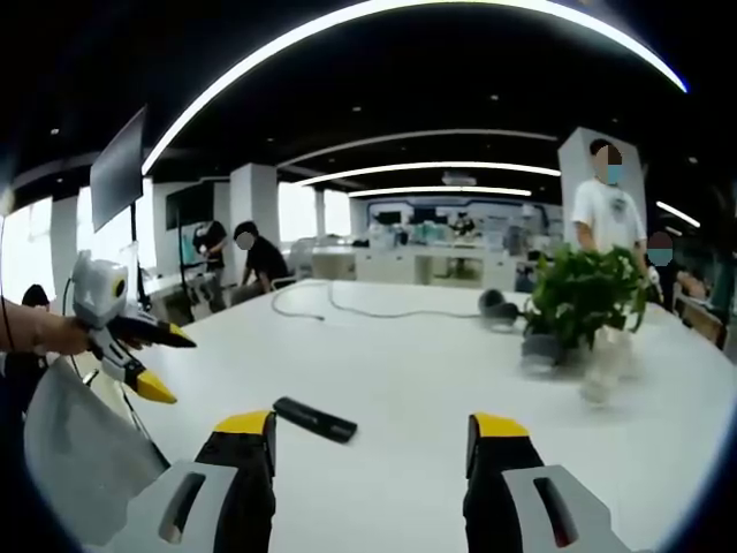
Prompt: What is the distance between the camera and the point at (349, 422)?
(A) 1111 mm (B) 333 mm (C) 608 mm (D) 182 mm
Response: B

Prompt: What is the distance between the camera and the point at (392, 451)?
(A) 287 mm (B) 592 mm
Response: A

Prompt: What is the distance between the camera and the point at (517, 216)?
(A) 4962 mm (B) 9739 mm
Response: A

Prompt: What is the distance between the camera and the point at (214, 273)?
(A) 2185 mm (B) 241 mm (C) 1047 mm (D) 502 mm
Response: A

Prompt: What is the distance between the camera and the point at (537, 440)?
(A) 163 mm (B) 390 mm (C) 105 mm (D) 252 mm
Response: D

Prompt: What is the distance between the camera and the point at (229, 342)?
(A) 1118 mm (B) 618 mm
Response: B

